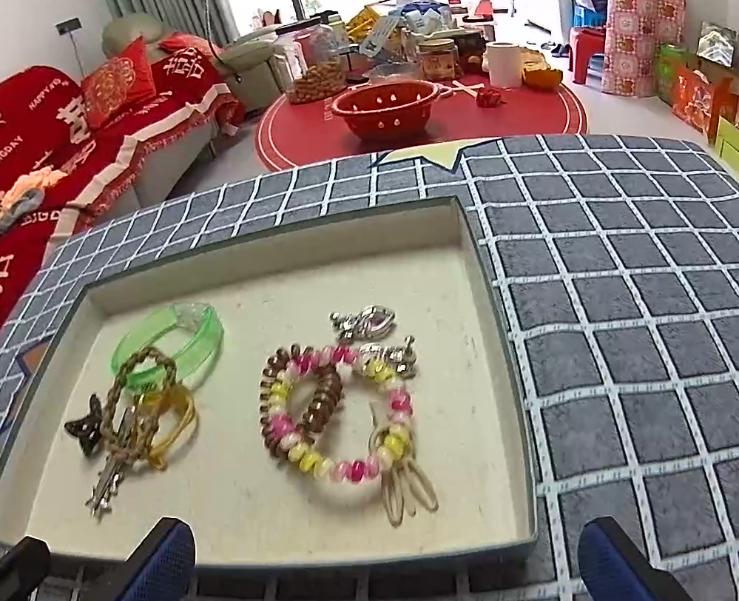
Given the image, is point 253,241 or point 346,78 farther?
point 346,78

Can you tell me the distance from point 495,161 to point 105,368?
0.352m

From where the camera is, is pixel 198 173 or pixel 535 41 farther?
pixel 535 41

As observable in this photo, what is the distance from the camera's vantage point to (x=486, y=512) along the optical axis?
6.42 inches

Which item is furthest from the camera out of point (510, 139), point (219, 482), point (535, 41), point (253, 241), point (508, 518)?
point (535, 41)

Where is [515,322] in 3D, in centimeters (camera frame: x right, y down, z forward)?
(7.8, 1.0, 23.7)

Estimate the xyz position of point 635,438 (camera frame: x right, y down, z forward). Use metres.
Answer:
(0.119, 0.056, 0.171)

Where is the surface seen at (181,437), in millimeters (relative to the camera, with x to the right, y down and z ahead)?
(-102, 70, 222)

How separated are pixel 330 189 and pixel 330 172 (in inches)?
1.67

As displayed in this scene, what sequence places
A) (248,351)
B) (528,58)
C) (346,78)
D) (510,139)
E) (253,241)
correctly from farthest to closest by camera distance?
(346,78) → (528,58) → (510,139) → (253,241) → (248,351)

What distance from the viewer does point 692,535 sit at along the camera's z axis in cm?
13.2

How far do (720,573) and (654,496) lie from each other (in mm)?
47

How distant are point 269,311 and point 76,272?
1.003 ft

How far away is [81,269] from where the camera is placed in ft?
1.414

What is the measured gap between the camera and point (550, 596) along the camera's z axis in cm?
13.2

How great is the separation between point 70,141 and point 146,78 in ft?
1.461

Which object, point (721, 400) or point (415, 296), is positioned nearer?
point (721, 400)

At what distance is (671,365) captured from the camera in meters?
0.195

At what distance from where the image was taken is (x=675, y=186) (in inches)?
12.33

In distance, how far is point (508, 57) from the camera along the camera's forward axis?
2.825 ft

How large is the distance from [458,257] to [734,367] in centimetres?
17.9

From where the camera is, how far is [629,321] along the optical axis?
0.221m

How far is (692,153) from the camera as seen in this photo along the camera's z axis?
0.350 meters
